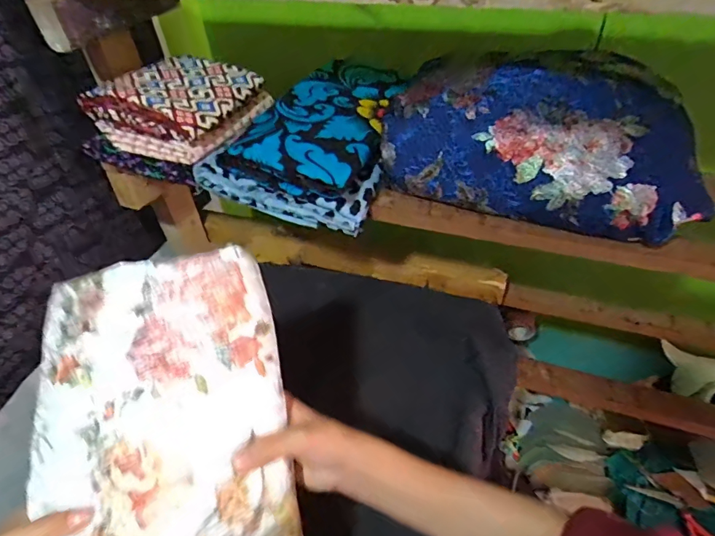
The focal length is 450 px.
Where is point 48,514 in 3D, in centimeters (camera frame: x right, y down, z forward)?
(-22.2, 17.7, 32.0)

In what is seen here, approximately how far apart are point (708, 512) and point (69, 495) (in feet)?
2.675

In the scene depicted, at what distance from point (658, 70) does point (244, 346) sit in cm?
55.5

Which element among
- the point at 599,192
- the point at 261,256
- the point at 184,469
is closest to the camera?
the point at 184,469

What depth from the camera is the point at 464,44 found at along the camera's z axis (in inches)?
26.99

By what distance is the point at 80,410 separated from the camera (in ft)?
1.068

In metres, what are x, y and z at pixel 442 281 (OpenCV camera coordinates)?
(0.135, 0.021, 0.711)

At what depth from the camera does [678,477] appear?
2.246ft

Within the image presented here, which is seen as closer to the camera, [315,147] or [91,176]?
[315,147]

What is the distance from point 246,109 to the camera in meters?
0.608

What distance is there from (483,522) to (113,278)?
353 mm

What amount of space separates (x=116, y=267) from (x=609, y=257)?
0.451 metres

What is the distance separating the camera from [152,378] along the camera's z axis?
12.68 inches

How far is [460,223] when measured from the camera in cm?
48.1

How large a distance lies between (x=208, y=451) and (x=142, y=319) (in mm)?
108

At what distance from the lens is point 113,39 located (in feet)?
1.892

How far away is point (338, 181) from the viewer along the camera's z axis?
1.488ft

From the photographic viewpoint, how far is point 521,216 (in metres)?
0.454

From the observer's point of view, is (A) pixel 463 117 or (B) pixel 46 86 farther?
(B) pixel 46 86

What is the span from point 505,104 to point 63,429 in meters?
0.468

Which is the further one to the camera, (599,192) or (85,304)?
(599,192)

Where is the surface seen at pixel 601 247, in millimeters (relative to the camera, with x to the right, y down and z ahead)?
(240, -20, 440)

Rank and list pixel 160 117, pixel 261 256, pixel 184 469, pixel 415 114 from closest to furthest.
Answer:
pixel 184 469
pixel 415 114
pixel 160 117
pixel 261 256
